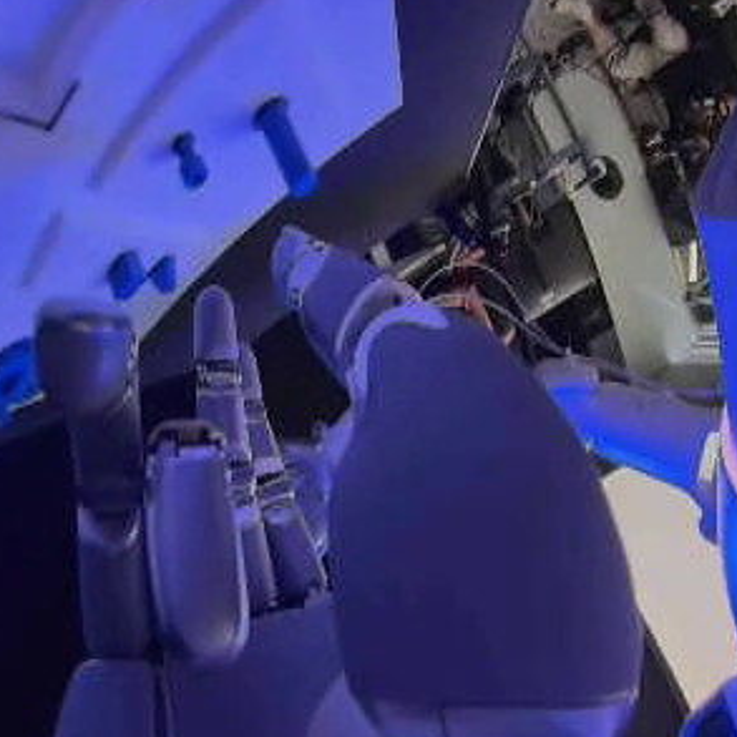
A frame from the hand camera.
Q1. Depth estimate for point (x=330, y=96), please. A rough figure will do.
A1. 19 centimetres

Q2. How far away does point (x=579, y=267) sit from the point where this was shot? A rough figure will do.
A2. 138 centimetres

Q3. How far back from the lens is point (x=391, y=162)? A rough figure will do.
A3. 35 centimetres

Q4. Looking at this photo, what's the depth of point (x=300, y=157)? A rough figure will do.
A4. 16 centimetres

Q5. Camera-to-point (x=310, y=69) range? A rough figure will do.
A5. 16 centimetres

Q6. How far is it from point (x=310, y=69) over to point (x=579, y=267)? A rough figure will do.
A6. 160 centimetres

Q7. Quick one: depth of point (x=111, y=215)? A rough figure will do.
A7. 14 centimetres

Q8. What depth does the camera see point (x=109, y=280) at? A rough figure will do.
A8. 18 centimetres

